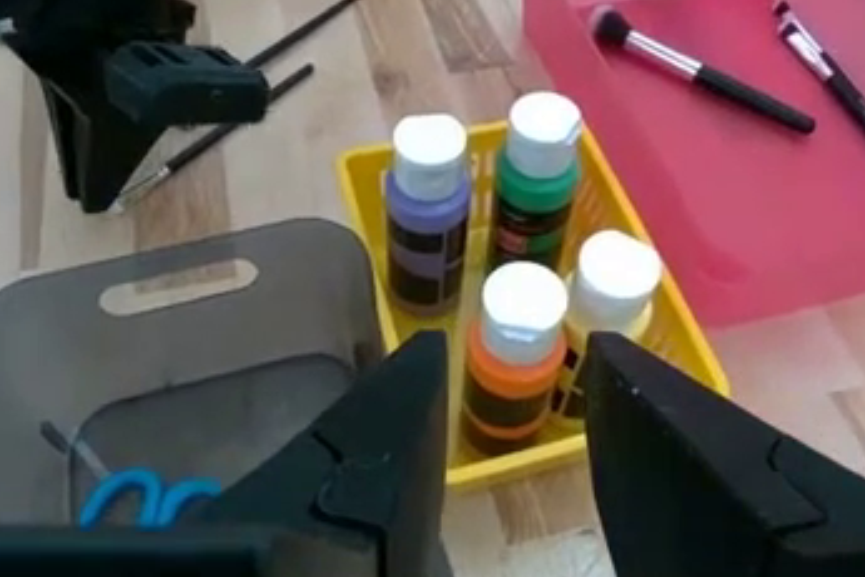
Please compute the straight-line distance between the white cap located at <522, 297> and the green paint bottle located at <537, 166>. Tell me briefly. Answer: Roughly 0.072 m.
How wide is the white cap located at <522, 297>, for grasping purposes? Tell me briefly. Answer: My estimate is 0.026 m.
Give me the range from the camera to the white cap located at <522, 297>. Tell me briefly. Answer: Depth: 0.257 m.
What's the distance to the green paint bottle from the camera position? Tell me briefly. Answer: 0.313 m.
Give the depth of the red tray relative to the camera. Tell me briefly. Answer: That's 0.412 m.
